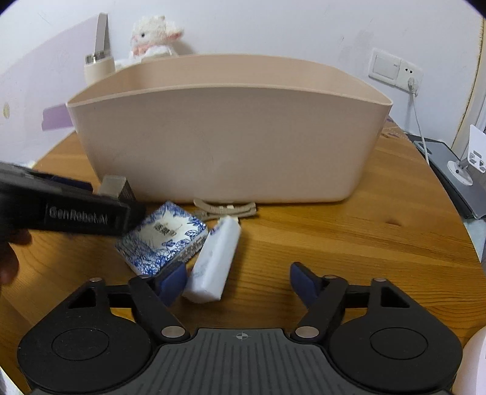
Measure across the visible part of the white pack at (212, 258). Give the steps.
Actual size ~ 2.1 cm
Edge pixels: (199, 253), (231, 266)
Size in the image = sqrt((231 - 199)**2 + (266 - 253)**2) = 35 px
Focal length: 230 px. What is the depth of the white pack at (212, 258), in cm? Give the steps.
Depth = focal length * actual size / size in the image = 230 * 2.1 / 35 = 13.8 cm
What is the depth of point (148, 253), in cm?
15.0
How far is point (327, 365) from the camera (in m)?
0.043
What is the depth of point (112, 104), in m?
0.126
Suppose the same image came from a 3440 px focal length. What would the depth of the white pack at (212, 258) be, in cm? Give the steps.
Depth = focal length * actual size / size in the image = 3440 * 2.1 / 35 = 206.4 cm
